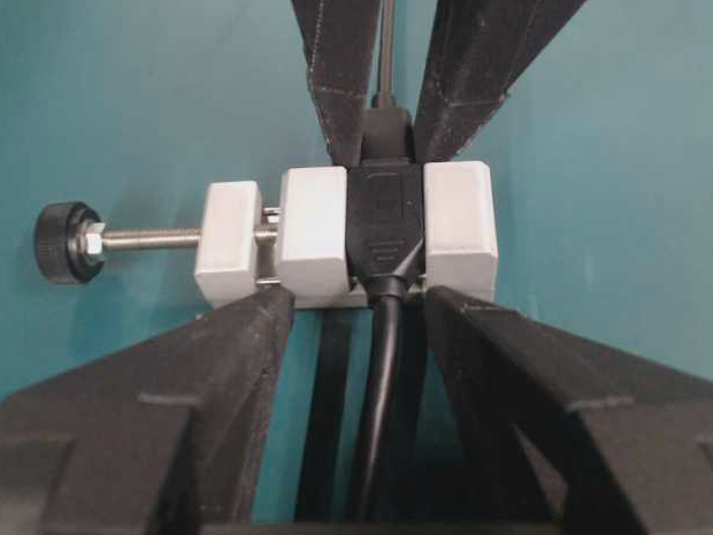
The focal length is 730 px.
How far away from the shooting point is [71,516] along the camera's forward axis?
0.205ft

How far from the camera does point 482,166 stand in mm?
158

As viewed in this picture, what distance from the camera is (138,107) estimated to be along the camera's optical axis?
0.695 ft

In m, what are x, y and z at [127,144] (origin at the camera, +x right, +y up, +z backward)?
(-0.065, 0.035, -0.205)

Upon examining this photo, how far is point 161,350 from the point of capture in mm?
98

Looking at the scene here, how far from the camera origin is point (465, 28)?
13.6cm

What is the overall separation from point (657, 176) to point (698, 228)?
1.7 cm

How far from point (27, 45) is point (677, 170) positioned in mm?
197

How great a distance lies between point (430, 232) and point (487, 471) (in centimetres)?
4.8

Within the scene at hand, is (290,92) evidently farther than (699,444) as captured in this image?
Yes

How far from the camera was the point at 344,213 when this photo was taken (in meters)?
0.156

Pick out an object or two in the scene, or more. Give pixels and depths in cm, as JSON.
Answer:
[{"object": "female connector", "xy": [384, 223], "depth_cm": 15.3}, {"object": "white clamp block", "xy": [459, 231], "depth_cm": 14.9}]

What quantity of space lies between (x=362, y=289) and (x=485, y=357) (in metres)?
0.045

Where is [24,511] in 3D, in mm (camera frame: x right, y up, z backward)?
(-28, -21, -62)

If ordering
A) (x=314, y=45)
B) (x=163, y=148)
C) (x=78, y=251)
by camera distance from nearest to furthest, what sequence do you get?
1. (x=314, y=45)
2. (x=78, y=251)
3. (x=163, y=148)

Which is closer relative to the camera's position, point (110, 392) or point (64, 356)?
point (110, 392)

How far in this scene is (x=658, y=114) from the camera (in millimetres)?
193

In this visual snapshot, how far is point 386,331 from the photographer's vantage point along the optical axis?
0.159 meters
